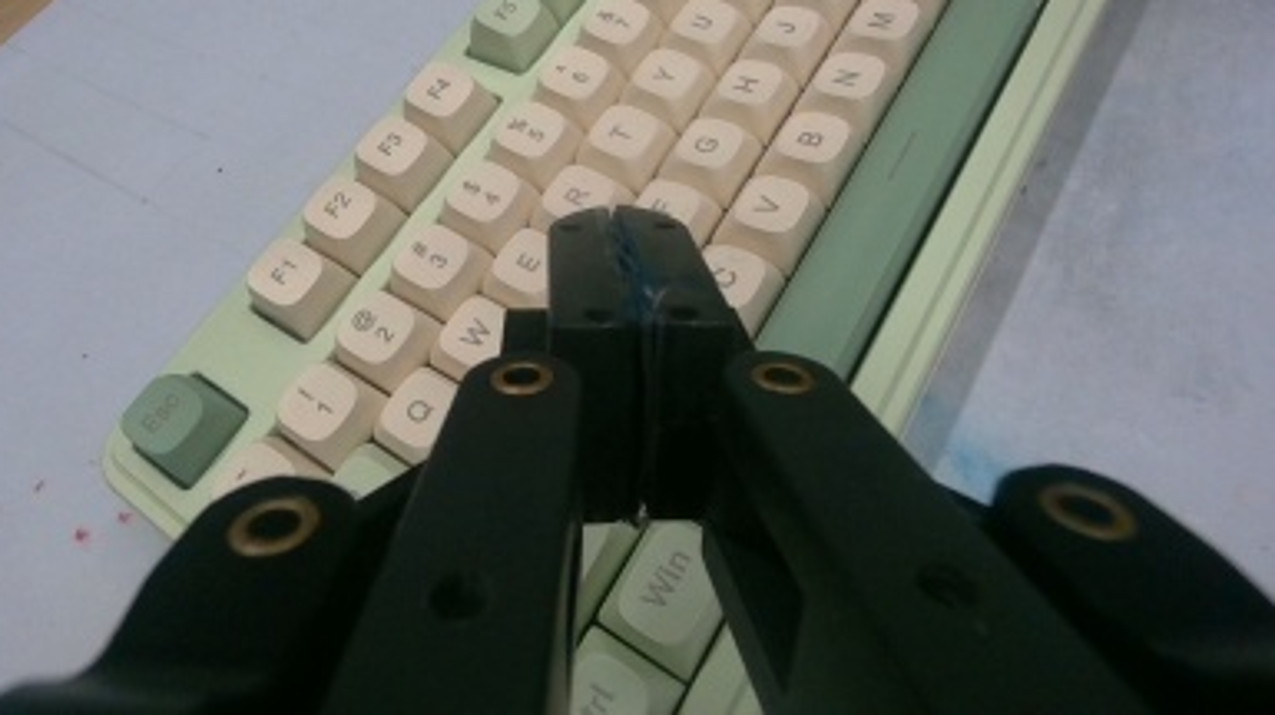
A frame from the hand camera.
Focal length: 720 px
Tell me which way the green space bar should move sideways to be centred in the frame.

Left

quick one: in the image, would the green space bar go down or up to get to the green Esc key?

Down

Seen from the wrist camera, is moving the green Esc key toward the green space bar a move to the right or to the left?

Right

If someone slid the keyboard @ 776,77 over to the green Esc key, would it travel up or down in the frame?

Down

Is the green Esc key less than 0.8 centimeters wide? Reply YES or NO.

NO

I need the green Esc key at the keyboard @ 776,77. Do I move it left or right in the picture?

Right

